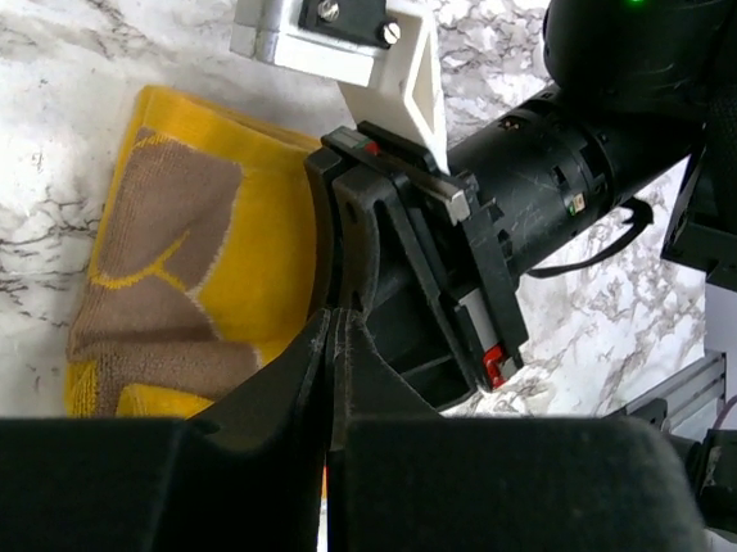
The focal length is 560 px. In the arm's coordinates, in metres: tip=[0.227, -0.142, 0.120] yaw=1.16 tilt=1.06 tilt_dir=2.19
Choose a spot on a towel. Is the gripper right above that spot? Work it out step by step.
Towel: pixel (193, 311)
Spot straight below the gripper: (168, 291)
Gap right in the image ≈ 0.011 m
Gap up in the image ≈ -0.010 m
Image right, in the arm's axes = (cos(yaw), sin(yaw)) = (cos(1.16), sin(1.16)) = (0.399, 0.917)
Image up, in the arm's axes = (-sin(yaw), cos(yaw)) = (-0.917, 0.399)
Move = gap right * image right + gap up * image up = 0.011 * (0.399, 0.917) + (-0.010) * (-0.917, 0.399) = (0.014, 0.006) m
New position = tip + move = (0.227, -0.142) + (0.014, 0.006) = (0.241, -0.136) m
Distance to move = sqrt(0.014^2 + 0.006^2) = 0.015 m
Lined up (within 0.02 m)? 0.015 < 0.02, so yes
